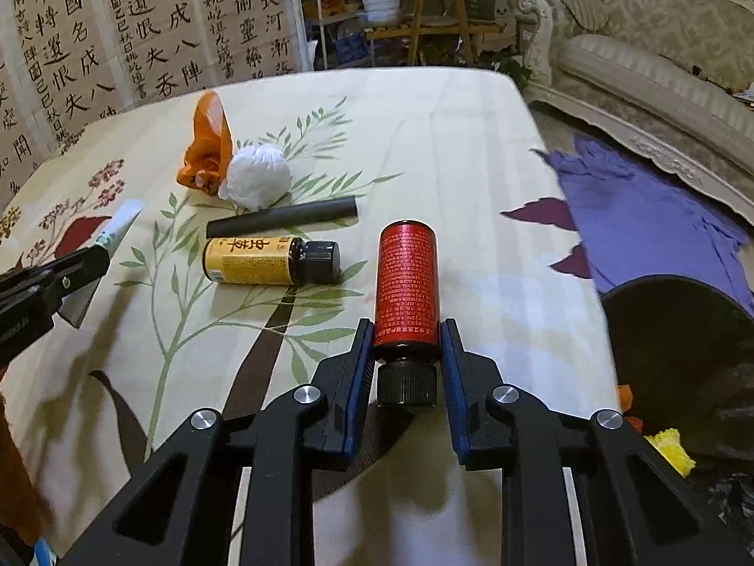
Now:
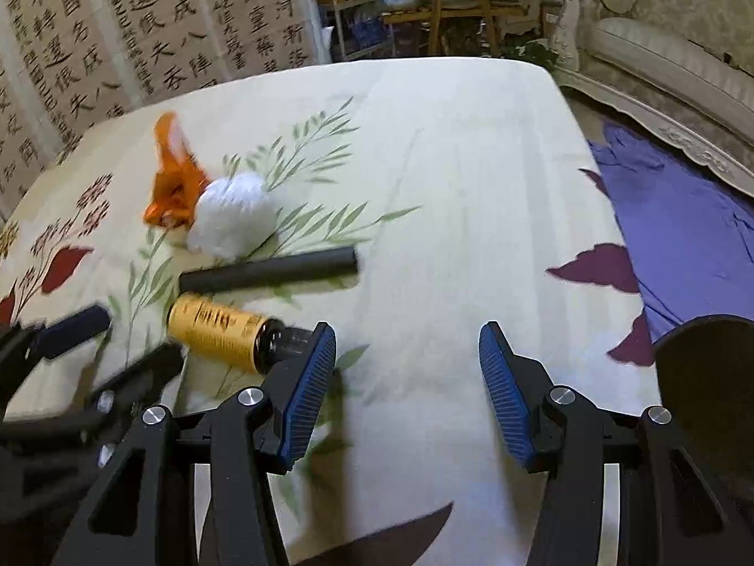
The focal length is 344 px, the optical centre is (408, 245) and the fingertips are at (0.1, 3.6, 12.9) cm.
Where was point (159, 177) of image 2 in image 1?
[195, 144]
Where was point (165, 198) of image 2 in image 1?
[198, 161]
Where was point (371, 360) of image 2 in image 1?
[368, 272]
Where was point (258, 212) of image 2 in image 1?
[279, 172]
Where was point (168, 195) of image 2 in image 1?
[201, 159]
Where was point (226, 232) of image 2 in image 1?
[253, 186]
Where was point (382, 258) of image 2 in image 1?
[374, 207]
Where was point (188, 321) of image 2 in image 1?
[226, 249]
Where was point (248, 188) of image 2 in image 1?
[271, 153]
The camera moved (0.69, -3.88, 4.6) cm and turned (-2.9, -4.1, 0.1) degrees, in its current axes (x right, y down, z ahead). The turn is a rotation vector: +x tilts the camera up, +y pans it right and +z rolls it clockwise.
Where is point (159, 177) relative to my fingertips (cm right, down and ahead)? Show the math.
Match in image 1: (195, 144)
Lens distortion: too large to triangulate
Depth ~ 14.5 cm
Right of the camera ~ -13.3 cm
Down from the camera ~ -3.6 cm
From the fingertips = (right, down, depth) - fingertips = (-13.3, -3.6, 14.5) - (0.1, 3.6, 12.9) = (-13.4, -7.2, 1.6) cm
Would closing now pinch that exact spot? no
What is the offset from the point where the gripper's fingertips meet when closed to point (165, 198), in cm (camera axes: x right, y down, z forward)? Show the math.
Match in image 1: (198, 161)
Lens distortion: too large to triangulate
Depth ~ 14.9 cm
Right of the camera ~ -13.0 cm
Down from the camera ~ -2.5 cm
From the fingertips = (right, down, depth) - fingertips = (-13.0, -2.5, 14.9) - (0.1, 3.6, 12.9) = (-13.1, -6.1, 2.0) cm
Would closing now pinch that exact spot? no
